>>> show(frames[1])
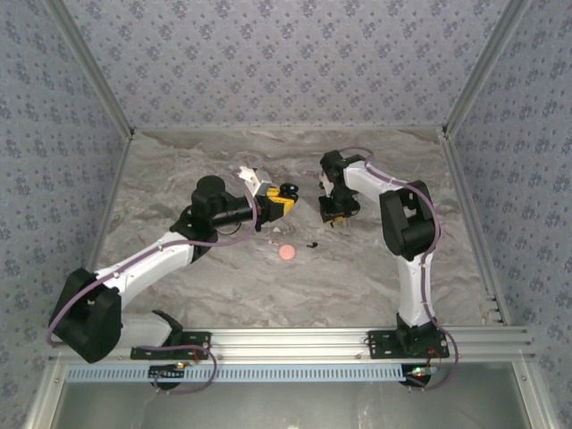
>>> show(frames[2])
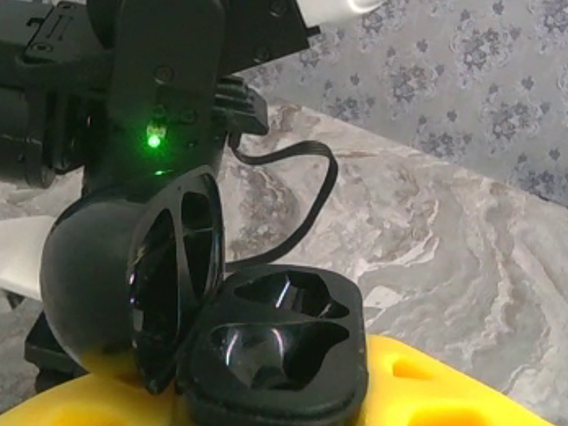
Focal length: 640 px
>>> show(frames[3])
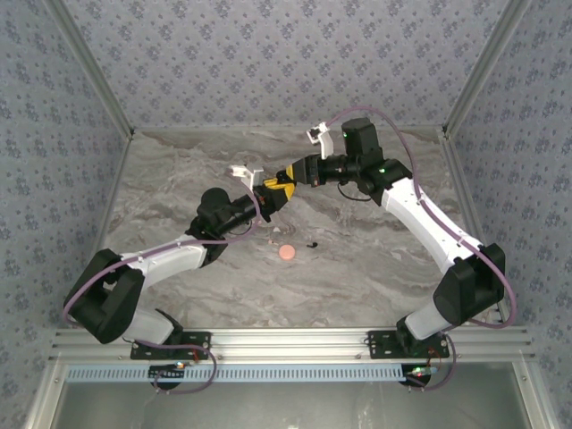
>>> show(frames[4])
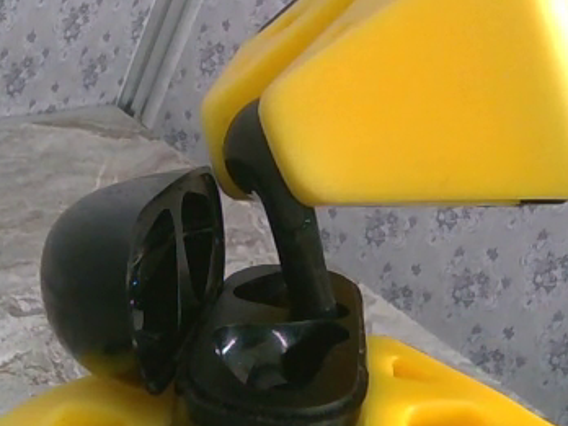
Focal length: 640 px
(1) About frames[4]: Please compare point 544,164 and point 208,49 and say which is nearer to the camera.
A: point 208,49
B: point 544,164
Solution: B
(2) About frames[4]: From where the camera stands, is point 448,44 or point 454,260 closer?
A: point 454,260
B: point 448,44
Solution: B
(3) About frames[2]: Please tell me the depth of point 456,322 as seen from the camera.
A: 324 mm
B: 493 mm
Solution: B
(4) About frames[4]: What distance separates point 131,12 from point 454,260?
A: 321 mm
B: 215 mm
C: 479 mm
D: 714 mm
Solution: C
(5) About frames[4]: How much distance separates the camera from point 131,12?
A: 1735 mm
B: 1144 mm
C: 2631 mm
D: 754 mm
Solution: D
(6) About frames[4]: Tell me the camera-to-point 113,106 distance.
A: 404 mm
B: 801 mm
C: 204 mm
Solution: B
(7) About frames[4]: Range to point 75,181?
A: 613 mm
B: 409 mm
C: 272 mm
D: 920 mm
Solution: A
